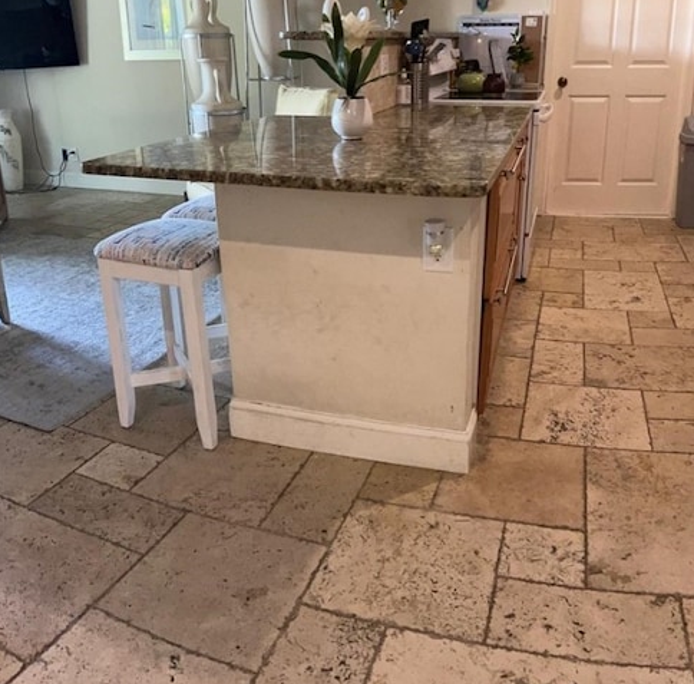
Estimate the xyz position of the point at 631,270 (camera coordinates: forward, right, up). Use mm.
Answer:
(3840, 1533, 386)

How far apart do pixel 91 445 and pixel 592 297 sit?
234 centimetres

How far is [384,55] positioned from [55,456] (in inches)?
87.7

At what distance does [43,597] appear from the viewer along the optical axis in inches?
68.3

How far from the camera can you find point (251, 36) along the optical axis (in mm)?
4909

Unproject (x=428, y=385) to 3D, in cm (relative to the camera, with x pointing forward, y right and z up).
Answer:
(206, 23, -12)

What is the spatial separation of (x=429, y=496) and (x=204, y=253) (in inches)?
36.8

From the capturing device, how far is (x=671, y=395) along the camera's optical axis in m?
2.54

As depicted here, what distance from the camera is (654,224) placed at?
15.5 ft

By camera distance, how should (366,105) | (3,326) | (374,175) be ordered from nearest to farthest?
(374,175), (366,105), (3,326)

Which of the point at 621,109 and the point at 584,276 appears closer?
the point at 584,276

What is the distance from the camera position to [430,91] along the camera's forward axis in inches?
154

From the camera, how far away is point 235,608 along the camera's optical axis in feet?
5.49

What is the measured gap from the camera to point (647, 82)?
15.2 ft

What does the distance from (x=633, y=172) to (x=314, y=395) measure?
361 centimetres

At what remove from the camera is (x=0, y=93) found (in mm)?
6685

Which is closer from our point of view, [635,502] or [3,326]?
[635,502]

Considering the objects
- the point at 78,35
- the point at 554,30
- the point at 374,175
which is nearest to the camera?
the point at 374,175

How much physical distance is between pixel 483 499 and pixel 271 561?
1.96 ft

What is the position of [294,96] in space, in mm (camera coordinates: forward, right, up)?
(4130, -300, 1407)

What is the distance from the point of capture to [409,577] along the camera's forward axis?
1.74m

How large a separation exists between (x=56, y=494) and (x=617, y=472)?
160cm

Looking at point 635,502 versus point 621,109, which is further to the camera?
point 621,109
